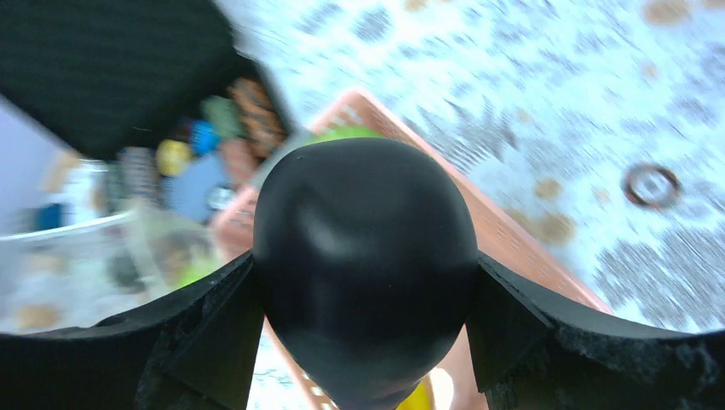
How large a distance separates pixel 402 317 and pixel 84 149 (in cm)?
61.5

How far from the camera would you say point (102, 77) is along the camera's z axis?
483 millimetres

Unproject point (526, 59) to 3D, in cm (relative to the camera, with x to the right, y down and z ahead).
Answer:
(16.9, -15.8, 38.8)

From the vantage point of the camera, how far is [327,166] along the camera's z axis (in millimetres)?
106

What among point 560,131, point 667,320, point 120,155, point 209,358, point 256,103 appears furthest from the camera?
point 120,155

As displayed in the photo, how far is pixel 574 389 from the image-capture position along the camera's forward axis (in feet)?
0.21

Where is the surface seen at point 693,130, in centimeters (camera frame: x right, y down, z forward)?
(28.2, -6.8, 31.5)

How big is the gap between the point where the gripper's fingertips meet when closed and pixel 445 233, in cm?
5.4

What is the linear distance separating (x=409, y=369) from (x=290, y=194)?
60mm

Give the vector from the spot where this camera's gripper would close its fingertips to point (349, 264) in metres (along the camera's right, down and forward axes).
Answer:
(-0.003, -0.004, -0.055)

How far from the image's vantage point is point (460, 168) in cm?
37.9

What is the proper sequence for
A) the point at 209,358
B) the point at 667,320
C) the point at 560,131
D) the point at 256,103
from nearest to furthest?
the point at 209,358
the point at 667,320
the point at 560,131
the point at 256,103

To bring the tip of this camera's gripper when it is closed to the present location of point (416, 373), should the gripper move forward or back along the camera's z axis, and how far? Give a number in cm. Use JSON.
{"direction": "back", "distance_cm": 4.1}

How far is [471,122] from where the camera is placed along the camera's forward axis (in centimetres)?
38.9

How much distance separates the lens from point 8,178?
63.9 cm

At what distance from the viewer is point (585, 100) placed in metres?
0.35

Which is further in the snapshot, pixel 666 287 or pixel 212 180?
pixel 212 180

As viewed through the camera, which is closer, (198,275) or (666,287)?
(666,287)

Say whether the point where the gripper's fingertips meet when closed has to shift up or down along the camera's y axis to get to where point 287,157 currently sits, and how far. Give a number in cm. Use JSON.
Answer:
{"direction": "up", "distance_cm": 3.4}

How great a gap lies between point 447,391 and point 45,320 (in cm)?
58.0

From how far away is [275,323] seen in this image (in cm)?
11.1

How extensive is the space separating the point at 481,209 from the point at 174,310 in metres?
0.26

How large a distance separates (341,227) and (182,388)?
1.95 inches

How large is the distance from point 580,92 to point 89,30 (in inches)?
22.38

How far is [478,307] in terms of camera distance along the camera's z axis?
0.12 meters

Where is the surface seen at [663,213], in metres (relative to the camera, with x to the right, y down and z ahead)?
(0.249, 0.003, 0.305)

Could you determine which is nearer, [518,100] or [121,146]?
[518,100]
